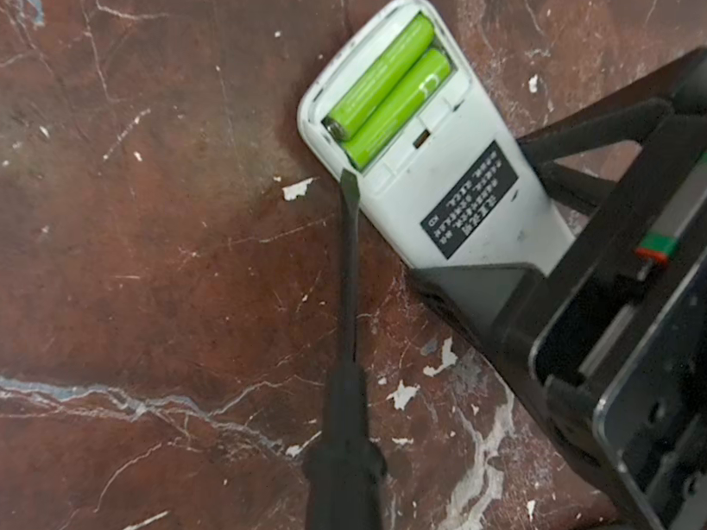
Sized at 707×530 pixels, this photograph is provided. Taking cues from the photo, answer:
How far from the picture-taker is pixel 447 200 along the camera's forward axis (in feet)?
0.65

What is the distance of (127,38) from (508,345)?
4.87 inches

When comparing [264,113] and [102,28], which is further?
[264,113]

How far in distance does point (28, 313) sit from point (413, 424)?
0.449ft

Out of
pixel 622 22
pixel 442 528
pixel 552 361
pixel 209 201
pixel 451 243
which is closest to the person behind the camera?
pixel 552 361

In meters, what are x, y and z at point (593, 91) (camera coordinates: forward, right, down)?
(0.261, 0.104, -0.070)

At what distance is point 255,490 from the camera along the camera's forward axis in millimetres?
189

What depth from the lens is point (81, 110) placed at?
154 mm

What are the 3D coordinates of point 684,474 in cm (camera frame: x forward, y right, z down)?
(13.3, 7.5, 4.5)

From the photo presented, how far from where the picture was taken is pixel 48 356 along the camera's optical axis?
153 mm

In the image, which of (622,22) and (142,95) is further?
(622,22)

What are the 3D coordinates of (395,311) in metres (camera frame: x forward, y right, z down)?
(0.213, 0.015, 0.016)

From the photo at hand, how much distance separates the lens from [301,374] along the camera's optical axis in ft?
0.64

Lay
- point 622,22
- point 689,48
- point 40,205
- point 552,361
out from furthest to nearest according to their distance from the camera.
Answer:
point 689,48 > point 622,22 > point 40,205 > point 552,361

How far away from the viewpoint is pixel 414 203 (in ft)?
0.64

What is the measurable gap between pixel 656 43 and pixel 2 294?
28.6cm

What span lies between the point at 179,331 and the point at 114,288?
0.02m

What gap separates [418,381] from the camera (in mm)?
221

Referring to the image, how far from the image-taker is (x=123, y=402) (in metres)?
0.16

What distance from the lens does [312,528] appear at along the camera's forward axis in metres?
0.09

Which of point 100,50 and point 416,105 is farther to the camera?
point 416,105

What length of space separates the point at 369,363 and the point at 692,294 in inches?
4.50
